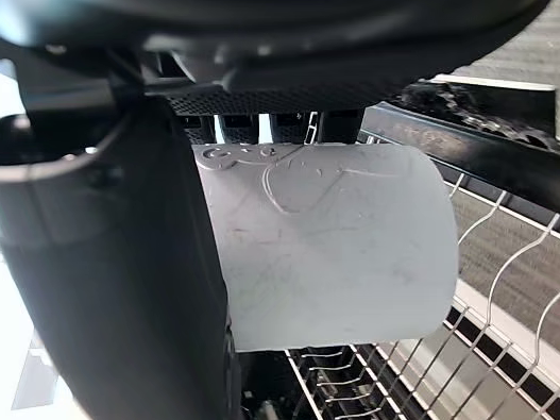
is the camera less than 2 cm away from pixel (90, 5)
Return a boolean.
False
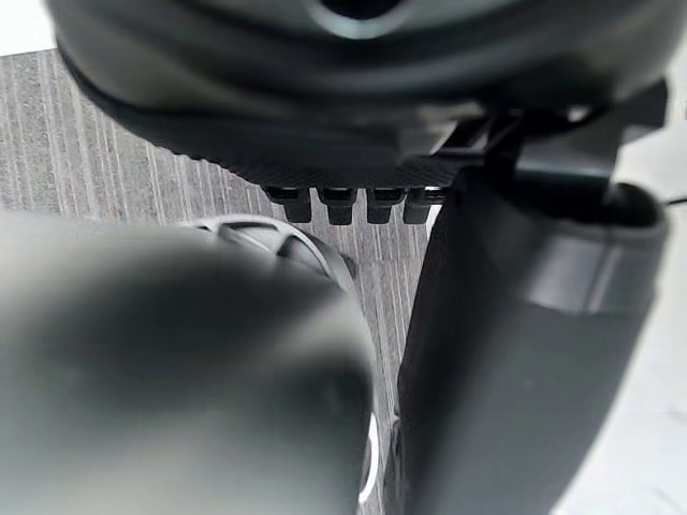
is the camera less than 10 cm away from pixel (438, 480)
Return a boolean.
True
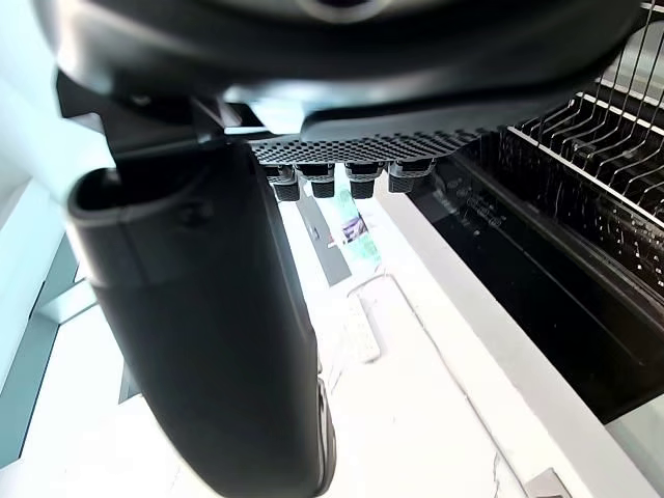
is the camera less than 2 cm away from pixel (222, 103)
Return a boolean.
False
